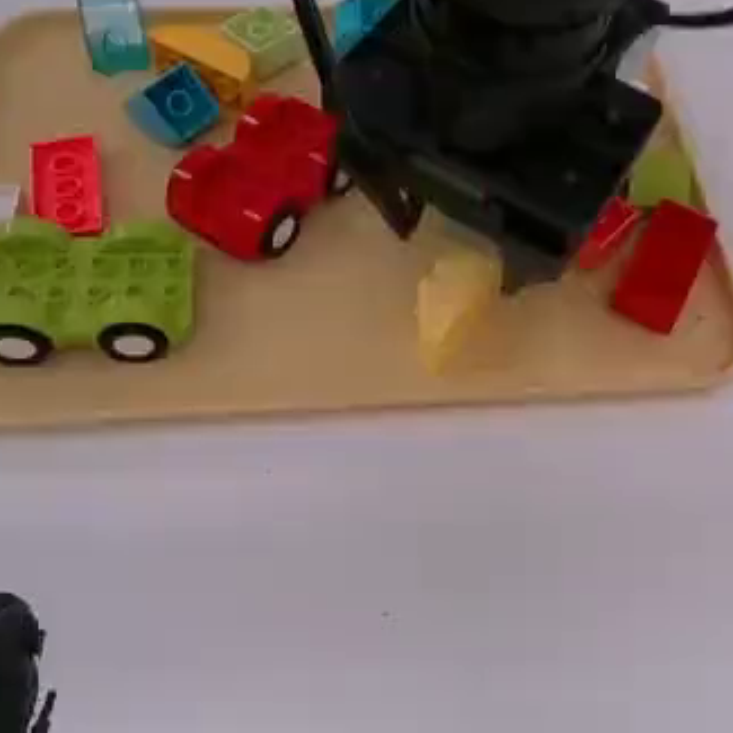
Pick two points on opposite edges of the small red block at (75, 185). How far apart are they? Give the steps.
Actual span ≈ 3.5 cm
Endpoints: (30, 189), (102, 183)
Span in pixels = √((102 − 30)² + (189 − 183)²) = 72 px
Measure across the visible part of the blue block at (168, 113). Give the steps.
Actual span ≈ 4.0 cm
Endpoints: (144, 132), (205, 86)
Span in pixels = √((205 − 144)² + (132 − 86)²) = 76 px
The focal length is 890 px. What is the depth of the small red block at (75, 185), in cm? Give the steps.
Depth = focal length × actual span / span in pixels = 890 × 3.5 / 72 = 43.3 cm
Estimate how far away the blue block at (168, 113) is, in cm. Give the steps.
Depth = focal length × actual span / span in pixels = 890 × 4.0 / 76 = 46.8 cm
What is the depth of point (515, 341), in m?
0.414
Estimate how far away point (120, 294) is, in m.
0.382
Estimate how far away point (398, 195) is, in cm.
34.3
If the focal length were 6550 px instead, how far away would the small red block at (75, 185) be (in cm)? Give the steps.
Depth = focal length × actual span / span in pixels = 6550 × 3.5 / 72 = 318.4 cm
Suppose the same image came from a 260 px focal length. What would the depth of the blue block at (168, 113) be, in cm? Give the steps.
Depth = focal length × actual span / span in pixels = 260 × 4.0 / 76 = 13.7 cm
